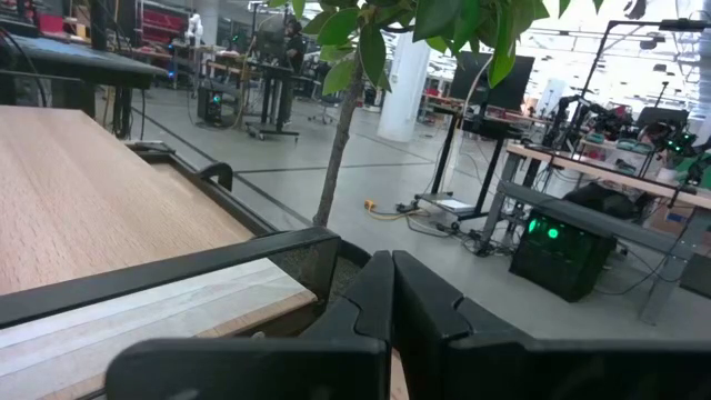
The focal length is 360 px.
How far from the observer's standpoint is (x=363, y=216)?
3068mm

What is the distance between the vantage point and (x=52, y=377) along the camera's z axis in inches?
10.14

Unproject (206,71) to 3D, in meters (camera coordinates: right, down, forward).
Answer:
(-2.059, -1.808, 4.927)

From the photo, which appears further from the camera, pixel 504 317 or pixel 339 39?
pixel 504 317

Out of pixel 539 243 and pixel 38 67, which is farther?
pixel 539 243

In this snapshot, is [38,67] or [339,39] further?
[38,67]

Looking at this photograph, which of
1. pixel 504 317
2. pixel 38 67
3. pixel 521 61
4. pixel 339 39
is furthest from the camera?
pixel 521 61

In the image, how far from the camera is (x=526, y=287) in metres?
2.420

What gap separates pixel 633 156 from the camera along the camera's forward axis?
2.320 metres

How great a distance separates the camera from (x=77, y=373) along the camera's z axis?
26.2 cm

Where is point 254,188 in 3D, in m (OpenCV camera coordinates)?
(-0.855, -0.127, 3.053)

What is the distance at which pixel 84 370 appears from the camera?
267mm

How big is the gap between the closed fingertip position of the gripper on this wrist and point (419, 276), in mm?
24

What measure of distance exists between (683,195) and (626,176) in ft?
0.976

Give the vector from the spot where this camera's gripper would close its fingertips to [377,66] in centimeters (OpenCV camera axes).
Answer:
(0.2, -9.9, 10.1)

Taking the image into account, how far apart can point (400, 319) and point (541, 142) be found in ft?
10.467

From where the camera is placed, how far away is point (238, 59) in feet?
15.221

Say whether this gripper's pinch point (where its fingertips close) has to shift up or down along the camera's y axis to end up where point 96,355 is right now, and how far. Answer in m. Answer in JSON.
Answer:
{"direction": "down", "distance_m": 0.101}

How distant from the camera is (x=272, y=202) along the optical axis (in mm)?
2846

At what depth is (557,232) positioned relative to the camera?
94.96 inches

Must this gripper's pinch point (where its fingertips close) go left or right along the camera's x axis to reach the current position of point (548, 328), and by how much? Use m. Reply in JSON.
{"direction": "right", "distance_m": 1.066}

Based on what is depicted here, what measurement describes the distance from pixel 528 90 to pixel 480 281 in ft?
5.274

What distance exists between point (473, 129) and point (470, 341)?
122.32 inches

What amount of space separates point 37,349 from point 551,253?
8.781ft

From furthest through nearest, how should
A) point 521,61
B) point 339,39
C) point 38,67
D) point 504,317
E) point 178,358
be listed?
point 521,61
point 504,317
point 38,67
point 339,39
point 178,358

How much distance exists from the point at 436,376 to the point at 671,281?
298.6cm

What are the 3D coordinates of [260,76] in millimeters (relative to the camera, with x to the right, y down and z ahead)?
(-1240, -1651, 4669)
